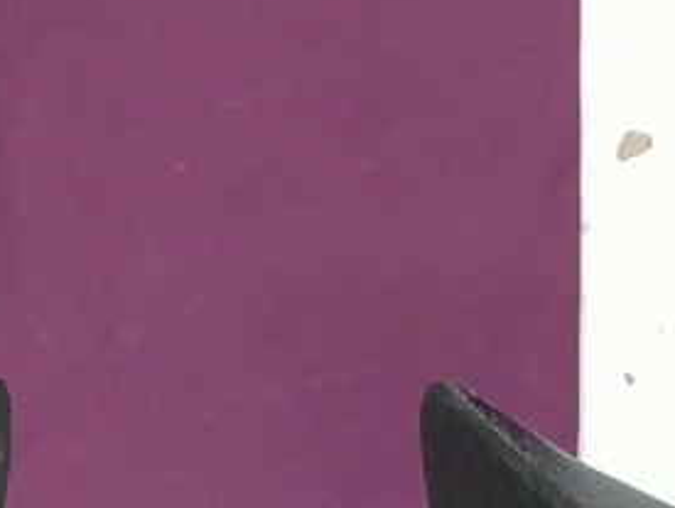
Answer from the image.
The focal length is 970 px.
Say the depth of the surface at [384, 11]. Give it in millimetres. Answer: 305 millimetres.
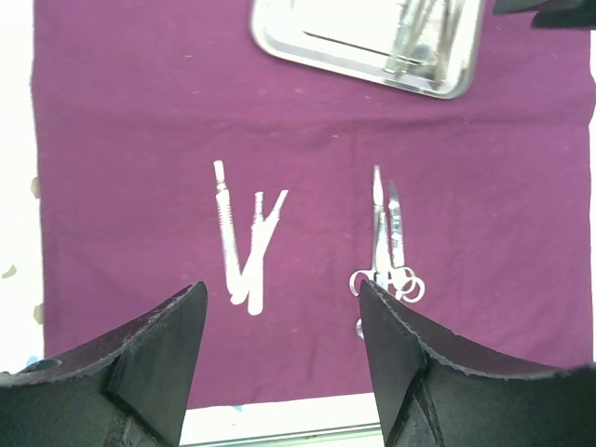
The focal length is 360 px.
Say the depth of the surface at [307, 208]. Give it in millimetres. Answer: 381 millimetres.
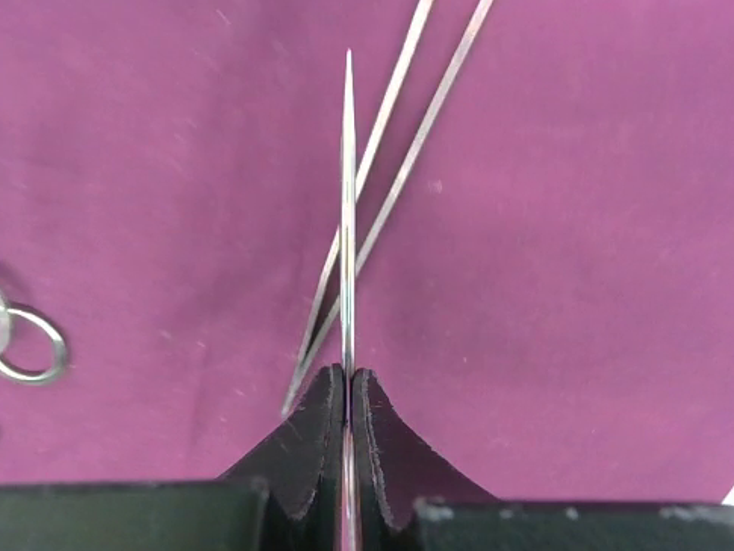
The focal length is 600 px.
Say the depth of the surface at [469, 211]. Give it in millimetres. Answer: 156 millimetres.
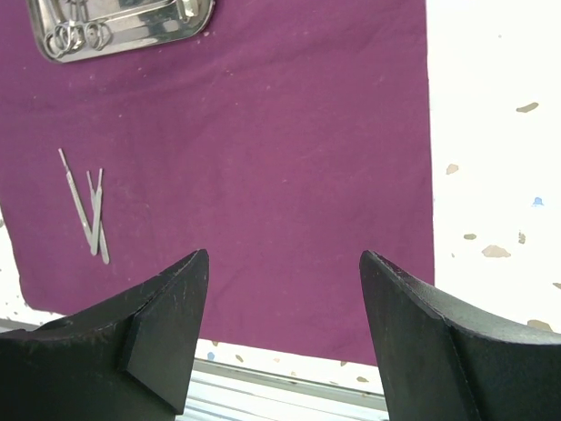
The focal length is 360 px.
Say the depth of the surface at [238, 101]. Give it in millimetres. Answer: 340 millimetres.
